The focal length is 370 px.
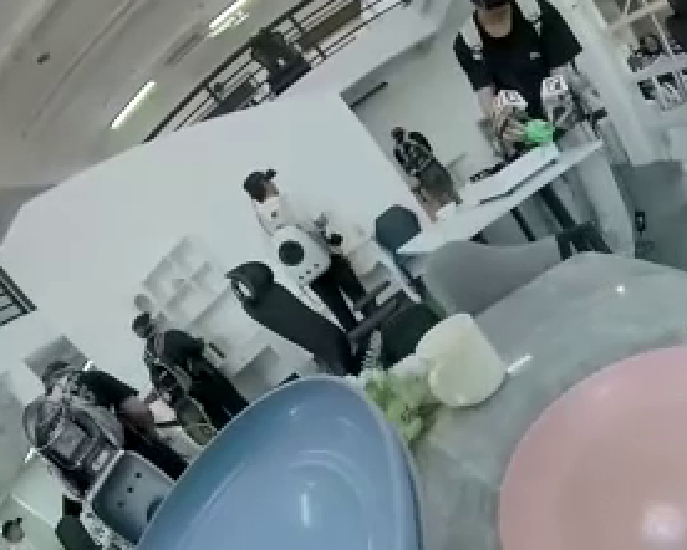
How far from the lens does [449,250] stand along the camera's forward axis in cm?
102.9

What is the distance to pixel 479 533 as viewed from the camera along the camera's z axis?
0.839 ft

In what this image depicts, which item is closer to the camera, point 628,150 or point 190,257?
point 628,150

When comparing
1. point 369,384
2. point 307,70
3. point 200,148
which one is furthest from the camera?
point 307,70

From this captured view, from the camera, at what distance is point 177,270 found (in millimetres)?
3824

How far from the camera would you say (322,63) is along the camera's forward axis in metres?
4.920

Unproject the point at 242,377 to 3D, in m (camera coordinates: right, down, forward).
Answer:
(-1.099, 1.037, 3.908)

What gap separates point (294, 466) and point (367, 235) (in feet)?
11.636

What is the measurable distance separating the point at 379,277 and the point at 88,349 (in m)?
3.325

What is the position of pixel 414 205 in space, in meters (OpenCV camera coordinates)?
(0.685, -0.707, 3.813)

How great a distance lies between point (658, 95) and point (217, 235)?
415.3 cm

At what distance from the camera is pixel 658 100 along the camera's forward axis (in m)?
2.601

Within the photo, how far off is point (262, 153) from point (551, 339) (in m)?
3.712

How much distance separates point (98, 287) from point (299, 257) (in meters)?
2.467

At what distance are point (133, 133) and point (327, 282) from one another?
5759 mm

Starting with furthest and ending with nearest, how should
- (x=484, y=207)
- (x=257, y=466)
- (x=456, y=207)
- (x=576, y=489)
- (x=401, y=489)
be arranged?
(x=456, y=207) > (x=484, y=207) > (x=576, y=489) > (x=257, y=466) > (x=401, y=489)

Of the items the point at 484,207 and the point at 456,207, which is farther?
the point at 456,207

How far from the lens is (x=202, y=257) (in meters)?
3.819

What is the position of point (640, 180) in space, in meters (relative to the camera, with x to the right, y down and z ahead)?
(2.275, -0.922, 2.534)

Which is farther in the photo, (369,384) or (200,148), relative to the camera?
(200,148)

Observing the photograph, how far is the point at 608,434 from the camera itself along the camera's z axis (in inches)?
9.29

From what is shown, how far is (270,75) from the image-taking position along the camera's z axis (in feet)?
17.328

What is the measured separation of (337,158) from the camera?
377.7 centimetres
